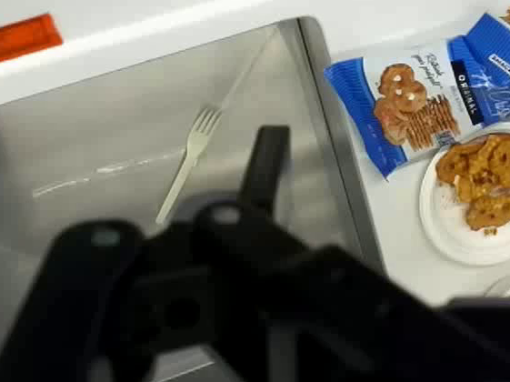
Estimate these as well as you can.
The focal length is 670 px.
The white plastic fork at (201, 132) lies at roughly 0.767 m from the camera.
